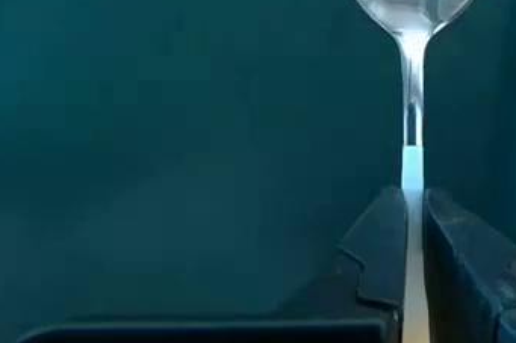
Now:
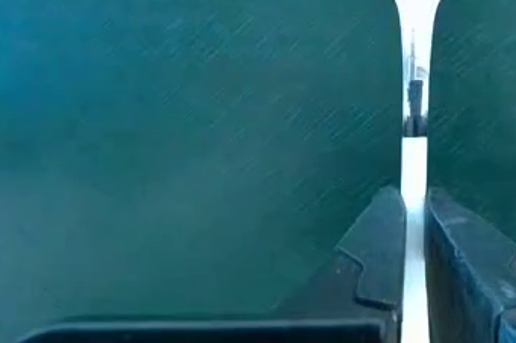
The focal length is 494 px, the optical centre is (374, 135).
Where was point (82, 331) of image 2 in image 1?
on the gripper
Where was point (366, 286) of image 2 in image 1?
on the gripper
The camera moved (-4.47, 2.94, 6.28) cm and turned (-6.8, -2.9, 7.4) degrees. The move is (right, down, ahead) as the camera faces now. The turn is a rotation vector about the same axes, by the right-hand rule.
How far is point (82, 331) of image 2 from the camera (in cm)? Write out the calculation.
Same point in image 1: it moves with the camera, so can't triangulate
Depth by eye: about 3.5 cm
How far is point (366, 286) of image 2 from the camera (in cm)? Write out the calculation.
Same point in image 1: it moves with the camera, so can't triangulate
Depth by eye: about 6.4 cm
